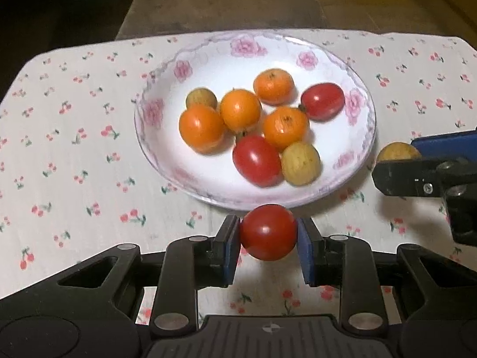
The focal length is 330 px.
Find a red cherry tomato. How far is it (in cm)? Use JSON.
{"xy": [268, 233], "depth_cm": 14.3}
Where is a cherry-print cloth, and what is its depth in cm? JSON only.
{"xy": [51, 168], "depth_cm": 23.8}
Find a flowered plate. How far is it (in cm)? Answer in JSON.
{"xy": [364, 133], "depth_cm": 24.4}
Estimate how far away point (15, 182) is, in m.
0.224
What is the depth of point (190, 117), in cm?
23.6
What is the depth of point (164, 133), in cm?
25.1
